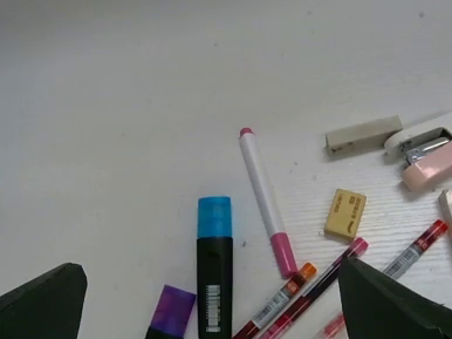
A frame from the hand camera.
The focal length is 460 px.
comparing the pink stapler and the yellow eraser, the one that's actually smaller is the yellow eraser.
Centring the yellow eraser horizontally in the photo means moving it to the left.
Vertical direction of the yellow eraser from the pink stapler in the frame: down
